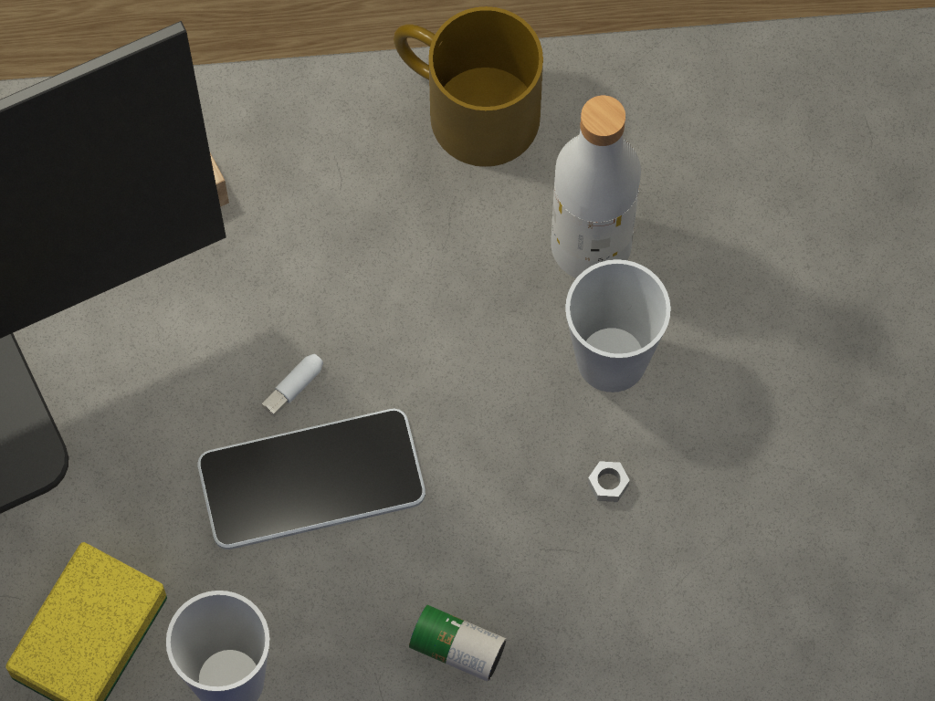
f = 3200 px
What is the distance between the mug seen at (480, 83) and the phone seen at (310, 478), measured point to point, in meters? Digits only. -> 0.34
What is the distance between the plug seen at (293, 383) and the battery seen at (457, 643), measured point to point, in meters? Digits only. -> 0.23
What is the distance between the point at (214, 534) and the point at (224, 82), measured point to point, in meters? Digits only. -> 0.36
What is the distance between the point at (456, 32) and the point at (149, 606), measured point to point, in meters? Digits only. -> 0.48
